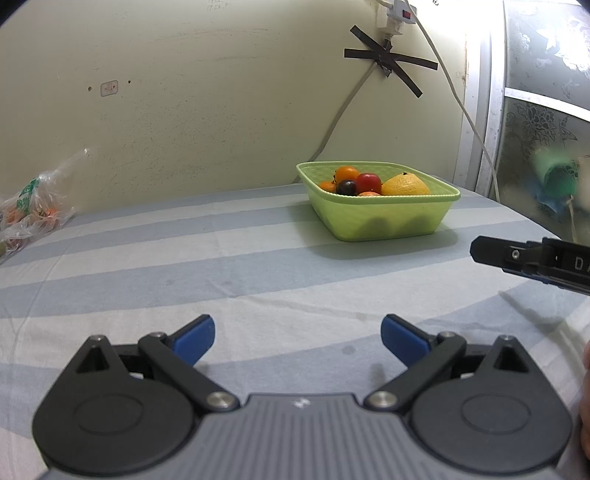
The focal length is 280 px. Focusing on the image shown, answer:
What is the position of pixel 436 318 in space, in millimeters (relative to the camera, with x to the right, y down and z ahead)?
(102, 48, 185)

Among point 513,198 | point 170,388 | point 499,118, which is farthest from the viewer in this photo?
point 513,198

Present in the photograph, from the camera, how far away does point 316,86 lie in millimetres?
424

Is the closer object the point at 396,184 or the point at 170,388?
the point at 170,388

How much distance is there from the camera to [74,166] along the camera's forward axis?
13.64 inches

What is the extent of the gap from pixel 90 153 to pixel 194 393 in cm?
49.2

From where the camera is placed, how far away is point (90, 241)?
0.951 feet

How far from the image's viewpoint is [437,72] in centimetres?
46.3

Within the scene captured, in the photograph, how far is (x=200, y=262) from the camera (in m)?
0.249

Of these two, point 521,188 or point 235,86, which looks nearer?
point 235,86

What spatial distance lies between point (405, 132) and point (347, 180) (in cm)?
32.9

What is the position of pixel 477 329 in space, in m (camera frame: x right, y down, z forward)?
(0.133, 0.057, 0.171)

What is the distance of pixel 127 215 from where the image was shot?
1.209 ft

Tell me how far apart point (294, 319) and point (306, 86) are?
41.2 cm

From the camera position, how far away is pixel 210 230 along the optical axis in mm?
308

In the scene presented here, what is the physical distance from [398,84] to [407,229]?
37.4cm

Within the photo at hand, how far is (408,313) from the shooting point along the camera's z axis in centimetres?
19.0
